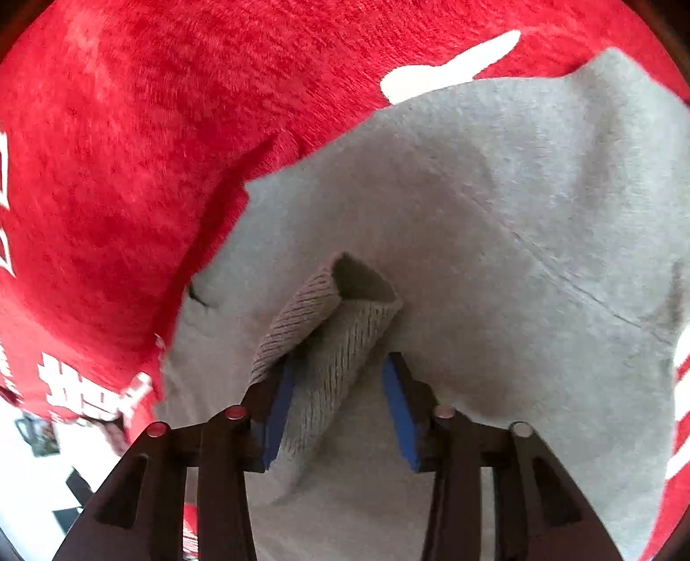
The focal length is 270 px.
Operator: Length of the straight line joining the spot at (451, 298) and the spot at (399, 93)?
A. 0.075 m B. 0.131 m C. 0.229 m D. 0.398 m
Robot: B.
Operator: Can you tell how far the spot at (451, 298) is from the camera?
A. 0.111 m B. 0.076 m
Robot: A.
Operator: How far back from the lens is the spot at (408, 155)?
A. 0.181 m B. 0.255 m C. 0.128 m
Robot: C.
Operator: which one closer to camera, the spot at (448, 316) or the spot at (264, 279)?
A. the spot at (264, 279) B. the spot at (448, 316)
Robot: B.
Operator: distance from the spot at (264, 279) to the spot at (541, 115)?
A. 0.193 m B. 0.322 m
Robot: A.
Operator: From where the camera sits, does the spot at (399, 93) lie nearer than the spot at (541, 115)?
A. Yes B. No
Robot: B.
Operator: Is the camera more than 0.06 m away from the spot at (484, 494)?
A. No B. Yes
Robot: B.
